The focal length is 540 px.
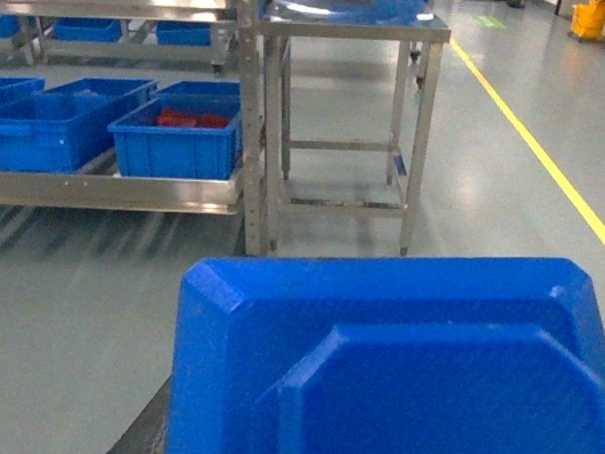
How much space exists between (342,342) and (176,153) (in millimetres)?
1576

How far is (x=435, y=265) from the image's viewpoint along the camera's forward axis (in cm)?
6.8

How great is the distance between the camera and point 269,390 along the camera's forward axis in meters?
0.062

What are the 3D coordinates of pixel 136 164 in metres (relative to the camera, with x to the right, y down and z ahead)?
(-0.488, -0.184, 1.595)

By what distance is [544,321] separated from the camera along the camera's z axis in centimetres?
6.5

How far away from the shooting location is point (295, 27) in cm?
151.5

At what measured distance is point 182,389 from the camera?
6.8cm

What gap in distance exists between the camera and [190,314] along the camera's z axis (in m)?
0.068

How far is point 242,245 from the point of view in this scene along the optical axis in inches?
76.76

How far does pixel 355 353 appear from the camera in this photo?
2.32 inches

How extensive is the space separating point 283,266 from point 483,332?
2.5 cm

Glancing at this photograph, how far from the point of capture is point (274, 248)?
1.934 meters

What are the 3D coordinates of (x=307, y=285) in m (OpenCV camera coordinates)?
(0.001, 0.007, 0.064)

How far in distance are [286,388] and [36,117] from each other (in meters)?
2.156

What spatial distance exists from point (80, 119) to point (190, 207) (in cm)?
45.2

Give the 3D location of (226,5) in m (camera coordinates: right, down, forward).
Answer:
(-0.185, -0.542, 1.318)
